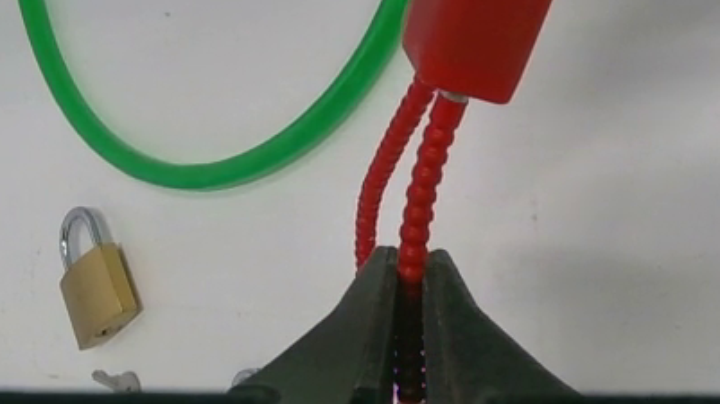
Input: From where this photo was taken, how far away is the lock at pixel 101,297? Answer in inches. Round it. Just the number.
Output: 14
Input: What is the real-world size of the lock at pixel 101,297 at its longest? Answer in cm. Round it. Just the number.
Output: 7
